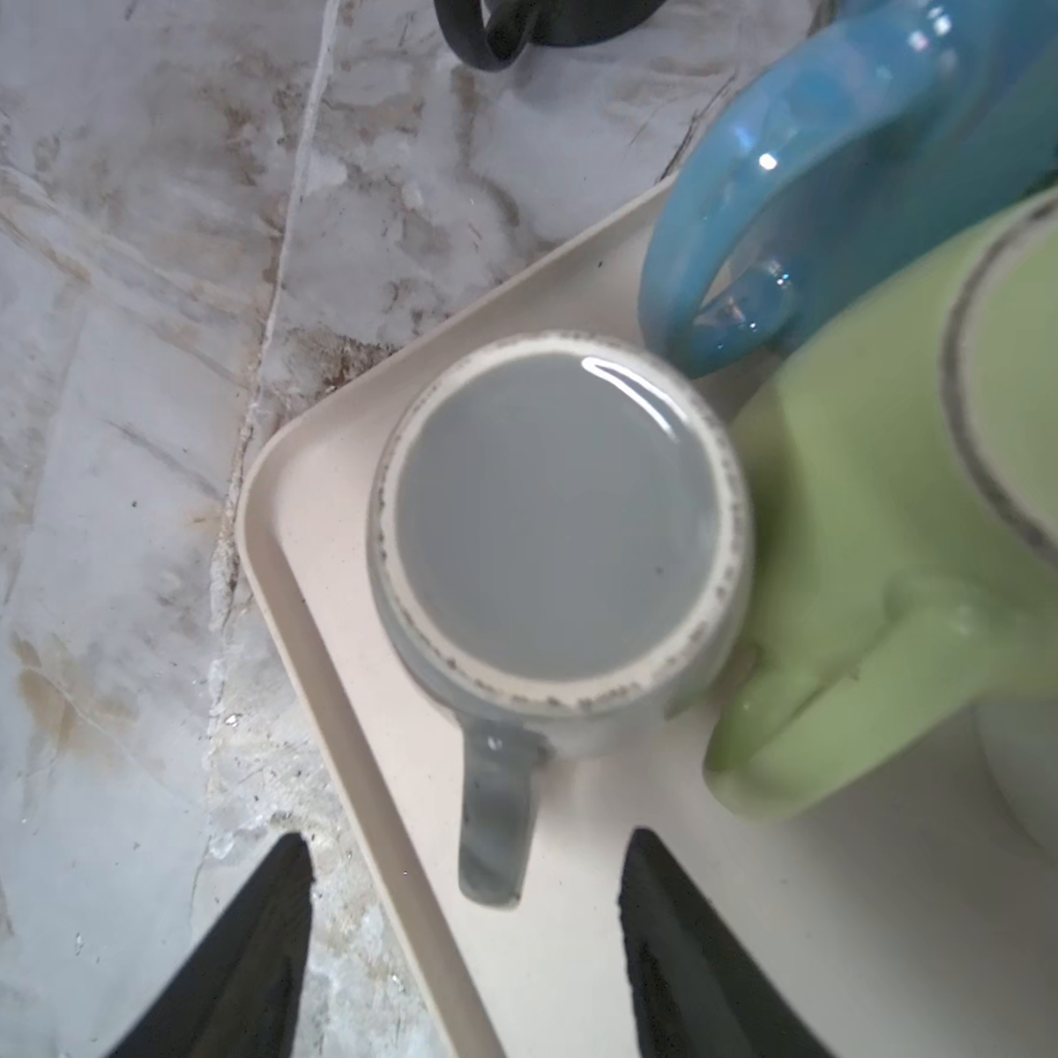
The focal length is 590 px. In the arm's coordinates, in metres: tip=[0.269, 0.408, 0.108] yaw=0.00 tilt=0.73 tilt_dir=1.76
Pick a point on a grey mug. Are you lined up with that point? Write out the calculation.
Grey mug: at (554, 523)
Spot straight below the gripper: (488, 838)
Gap right in the image ≈ 0.015 m
Gap up in the image ≈ 0.047 m
Image right, in the arm's axes = (cos(yaw), sin(yaw)) = (cos(0.00), sin(0.00)) = (1.000, 0.000)
Image up, in the arm's axes = (-sin(yaw), cos(yaw)) = (0.000, 1.000)
Move = gap right × image right + gap up × image up = 0.015 × (1.000, 0.000) + 0.047 × (0.000, 1.000) = (0.015, 0.047) m
Target = tip + move = (0.269, 0.408) + (0.015, 0.047) = (0.284, 0.455) m
Distance to move = √(0.015² + 0.047²) = 0.049 m
Lined up (within 0.02 m)? 0.049 ≥ 0.02, so no
